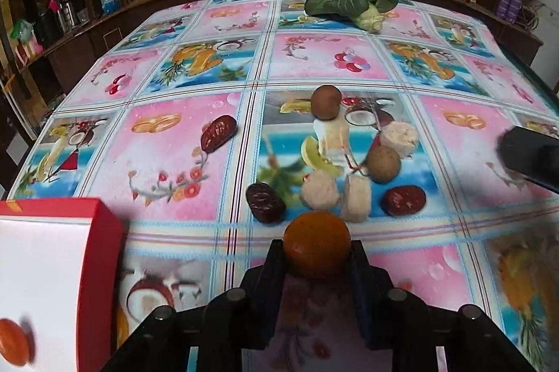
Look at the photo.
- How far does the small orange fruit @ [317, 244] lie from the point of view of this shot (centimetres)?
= 10.5
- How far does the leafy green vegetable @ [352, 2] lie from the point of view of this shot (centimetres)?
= 29.7
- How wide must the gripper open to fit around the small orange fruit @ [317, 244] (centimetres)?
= 3.0
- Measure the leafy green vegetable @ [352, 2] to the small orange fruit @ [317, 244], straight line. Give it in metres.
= 0.352
